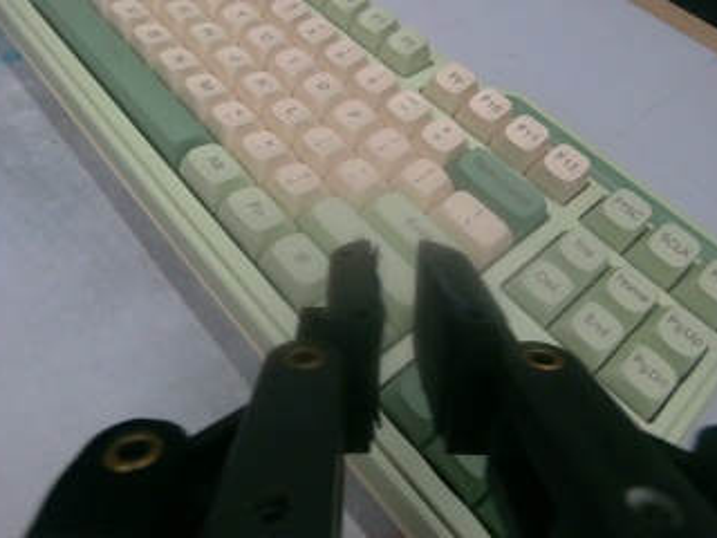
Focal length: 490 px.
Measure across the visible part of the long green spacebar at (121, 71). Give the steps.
Physical size ≈ 1.7 cm
Endpoints: (106, 86), (138, 57)
Apparent size = √((138 - 106)² + (86 - 57)²) = 43 px
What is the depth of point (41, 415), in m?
0.137
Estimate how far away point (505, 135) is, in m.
0.185
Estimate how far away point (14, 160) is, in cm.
18.5
